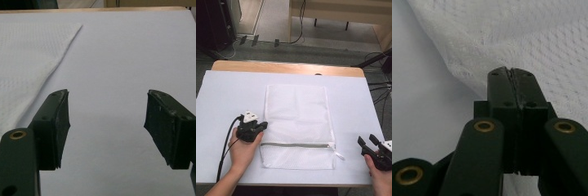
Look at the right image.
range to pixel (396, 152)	5.8 in
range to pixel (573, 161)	2.5 in
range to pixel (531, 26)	7.7 in
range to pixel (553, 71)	7.3 in
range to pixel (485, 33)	7.1 in
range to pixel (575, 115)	6.6 in
